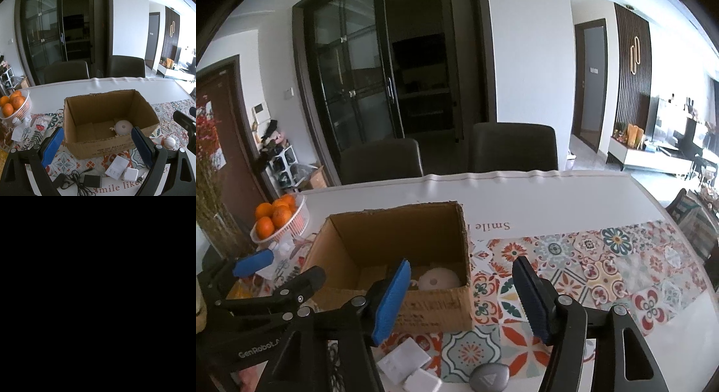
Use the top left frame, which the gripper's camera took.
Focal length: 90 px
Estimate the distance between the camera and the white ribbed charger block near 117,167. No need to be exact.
22 cm.
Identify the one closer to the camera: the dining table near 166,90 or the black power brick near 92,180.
The black power brick.
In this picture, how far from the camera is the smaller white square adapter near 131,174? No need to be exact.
19 cm.
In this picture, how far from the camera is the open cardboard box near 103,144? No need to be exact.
18 cm.
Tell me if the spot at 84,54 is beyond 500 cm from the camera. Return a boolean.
False
